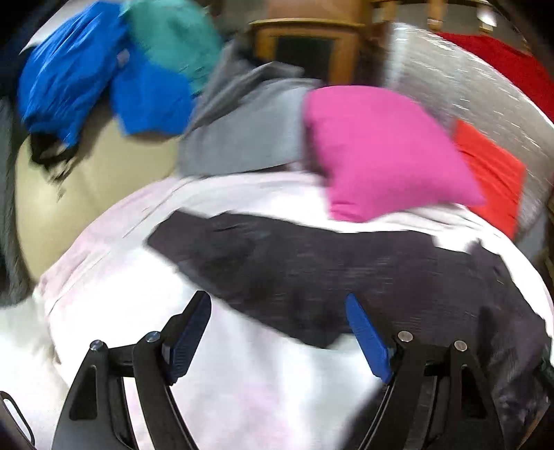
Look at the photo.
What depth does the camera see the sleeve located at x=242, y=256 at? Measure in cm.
23.2
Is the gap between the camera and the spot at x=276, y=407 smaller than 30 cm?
yes
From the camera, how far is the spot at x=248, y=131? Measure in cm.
39.7
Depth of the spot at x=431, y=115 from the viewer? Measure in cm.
59.0
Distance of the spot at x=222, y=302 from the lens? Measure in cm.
21.0
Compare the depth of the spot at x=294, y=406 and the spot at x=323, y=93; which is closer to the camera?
spot at x=294, y=406
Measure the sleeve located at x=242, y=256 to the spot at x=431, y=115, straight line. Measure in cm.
93.0
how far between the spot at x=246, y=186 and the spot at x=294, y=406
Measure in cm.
33.7
